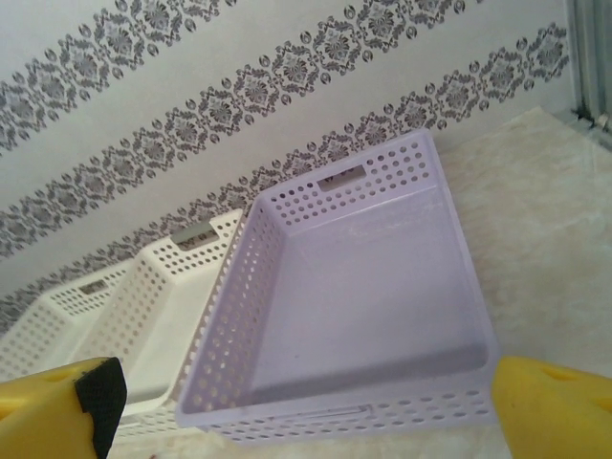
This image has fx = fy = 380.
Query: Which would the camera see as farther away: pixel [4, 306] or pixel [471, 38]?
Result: pixel [4, 306]
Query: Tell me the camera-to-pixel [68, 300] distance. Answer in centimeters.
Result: 69.0
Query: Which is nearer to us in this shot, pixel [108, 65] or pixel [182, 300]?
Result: pixel [108, 65]
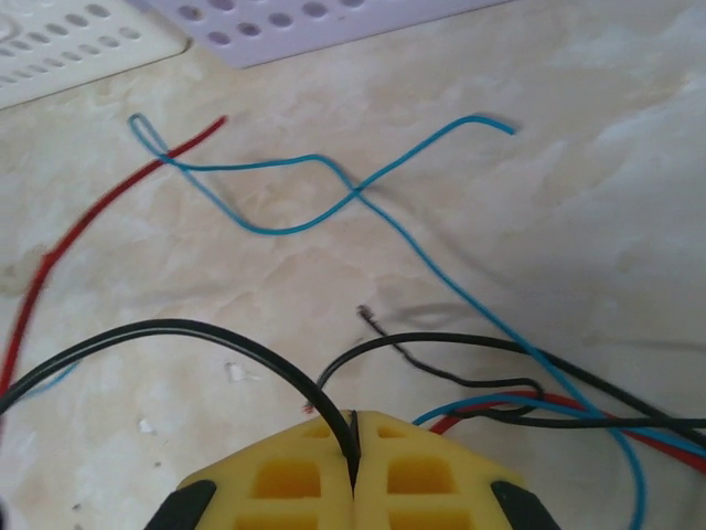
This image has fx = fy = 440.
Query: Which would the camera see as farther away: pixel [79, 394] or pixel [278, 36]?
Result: pixel [79, 394]
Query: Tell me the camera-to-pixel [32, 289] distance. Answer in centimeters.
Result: 23.3
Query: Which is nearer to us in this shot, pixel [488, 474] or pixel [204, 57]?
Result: pixel [488, 474]
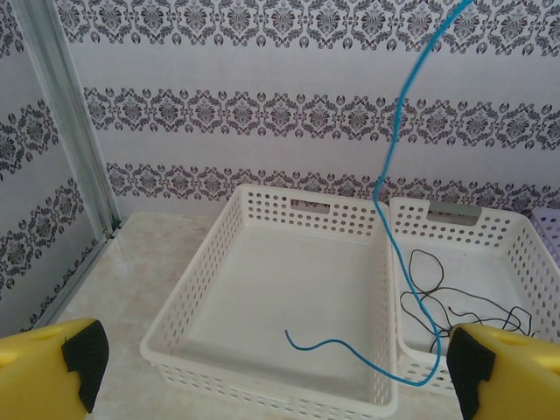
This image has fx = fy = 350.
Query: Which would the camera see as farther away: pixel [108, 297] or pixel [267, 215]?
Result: pixel [267, 215]
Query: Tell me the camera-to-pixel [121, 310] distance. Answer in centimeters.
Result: 48.2
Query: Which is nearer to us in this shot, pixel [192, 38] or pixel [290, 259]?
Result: pixel [192, 38]
